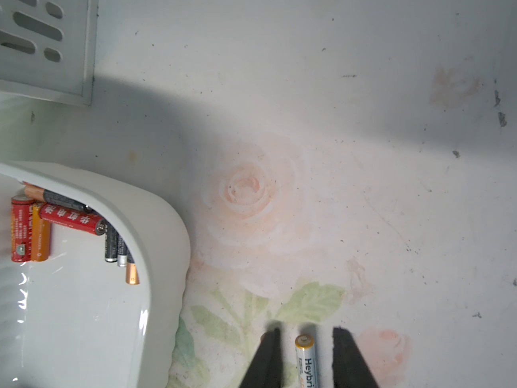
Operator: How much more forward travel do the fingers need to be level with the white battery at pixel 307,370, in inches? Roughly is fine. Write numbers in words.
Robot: two inches
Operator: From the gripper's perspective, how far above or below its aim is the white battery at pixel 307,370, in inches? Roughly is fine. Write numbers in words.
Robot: four inches down
